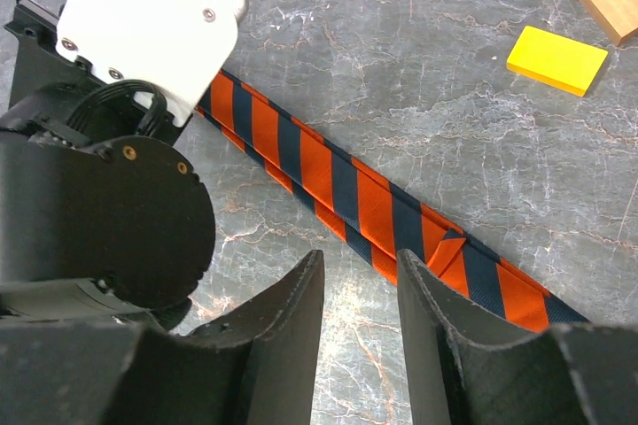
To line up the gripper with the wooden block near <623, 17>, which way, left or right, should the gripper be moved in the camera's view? right
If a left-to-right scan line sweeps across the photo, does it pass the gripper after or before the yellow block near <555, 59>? before
